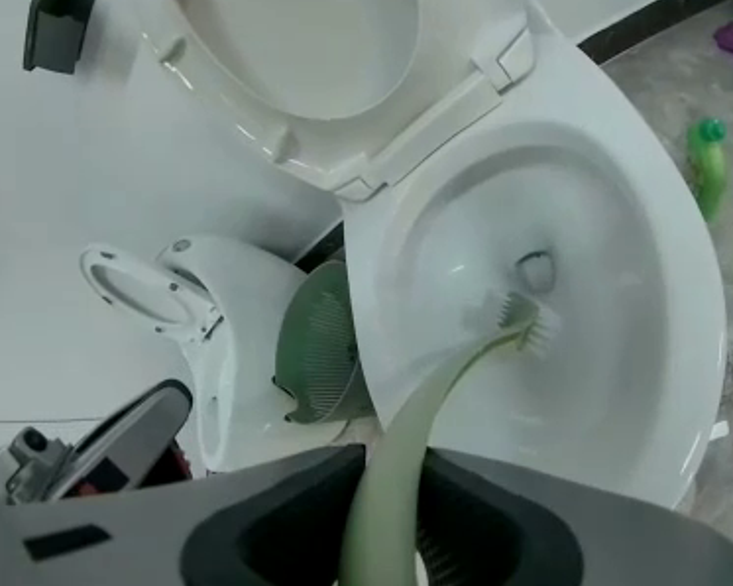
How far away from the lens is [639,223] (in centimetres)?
17.3

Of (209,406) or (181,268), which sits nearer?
(181,268)

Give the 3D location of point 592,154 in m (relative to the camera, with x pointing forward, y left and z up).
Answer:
(0.212, -0.200, 0.128)

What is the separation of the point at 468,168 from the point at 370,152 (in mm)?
128

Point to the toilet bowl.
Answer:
[637, 313]

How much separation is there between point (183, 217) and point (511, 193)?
1.04 metres

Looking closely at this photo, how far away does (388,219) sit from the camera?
0.39 metres

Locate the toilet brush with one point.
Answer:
(441, 394)

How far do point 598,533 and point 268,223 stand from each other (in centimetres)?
114.6

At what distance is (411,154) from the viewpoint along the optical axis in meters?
0.35

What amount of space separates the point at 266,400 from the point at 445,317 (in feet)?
1.61

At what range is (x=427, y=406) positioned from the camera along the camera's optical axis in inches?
4.64

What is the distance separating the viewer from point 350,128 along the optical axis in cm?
33.8

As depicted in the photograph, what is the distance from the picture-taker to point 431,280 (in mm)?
433

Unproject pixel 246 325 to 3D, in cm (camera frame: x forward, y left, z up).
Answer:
(71.2, 29.8, -7.8)

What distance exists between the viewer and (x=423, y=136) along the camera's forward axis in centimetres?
32.7

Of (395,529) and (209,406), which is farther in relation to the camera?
(209,406)

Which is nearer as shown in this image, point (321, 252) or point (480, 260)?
point (480, 260)

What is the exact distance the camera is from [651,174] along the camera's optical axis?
0.16m
